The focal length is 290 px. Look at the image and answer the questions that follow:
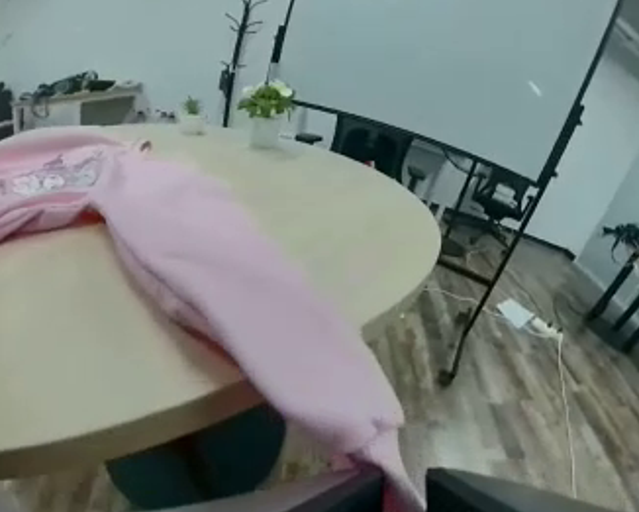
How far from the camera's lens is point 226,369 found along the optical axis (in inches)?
5.72

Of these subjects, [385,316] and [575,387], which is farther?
[575,387]

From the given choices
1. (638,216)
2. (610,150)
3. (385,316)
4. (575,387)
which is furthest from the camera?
(610,150)

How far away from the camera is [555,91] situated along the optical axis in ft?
2.48

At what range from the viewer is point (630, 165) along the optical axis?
246.6 centimetres

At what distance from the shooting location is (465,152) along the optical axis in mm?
994

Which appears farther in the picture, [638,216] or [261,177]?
[638,216]

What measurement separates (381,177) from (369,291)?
48.9 cm

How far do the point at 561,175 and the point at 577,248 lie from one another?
108.2 cm

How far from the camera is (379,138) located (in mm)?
1691

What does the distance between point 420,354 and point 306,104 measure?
118.9 cm

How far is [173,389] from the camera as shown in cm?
13.0

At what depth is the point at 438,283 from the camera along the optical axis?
178.7 centimetres

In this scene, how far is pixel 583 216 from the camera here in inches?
115.36

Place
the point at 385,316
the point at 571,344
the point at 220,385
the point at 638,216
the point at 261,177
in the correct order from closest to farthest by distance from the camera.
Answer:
the point at 220,385
the point at 385,316
the point at 261,177
the point at 571,344
the point at 638,216

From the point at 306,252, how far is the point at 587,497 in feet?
4.26

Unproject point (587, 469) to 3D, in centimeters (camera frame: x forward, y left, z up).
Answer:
(63.7, -101.7, -80.9)

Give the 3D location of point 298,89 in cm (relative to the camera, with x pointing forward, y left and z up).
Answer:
(127.8, 11.2, 71.4)

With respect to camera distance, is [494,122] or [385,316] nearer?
[385,316]

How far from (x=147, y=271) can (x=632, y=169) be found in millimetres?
4553

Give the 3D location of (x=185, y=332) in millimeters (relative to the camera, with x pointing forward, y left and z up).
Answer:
(164, 77, -40)

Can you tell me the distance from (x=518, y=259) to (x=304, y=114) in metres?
2.59

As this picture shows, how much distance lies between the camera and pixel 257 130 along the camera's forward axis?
67.1 centimetres
